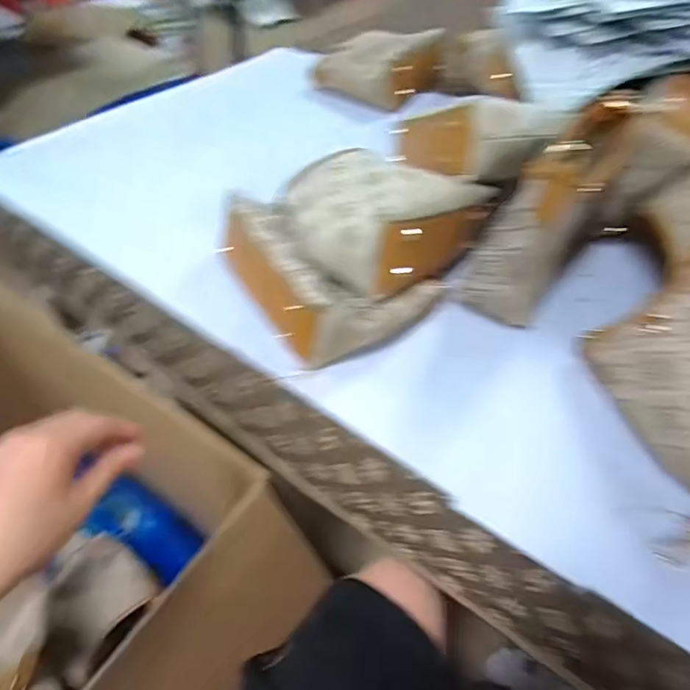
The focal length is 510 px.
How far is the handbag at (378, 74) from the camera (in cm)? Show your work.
Edge pixels: (311, 72), (439, 68)
True size ~ 20.6 cm
Size in the image = sqrt((439 - 311)**2 + (72 - 68)**2) = 128 px
Depth = focal length * true size / size in the image = 510 * 20.6 / 128 = 82.1 cm
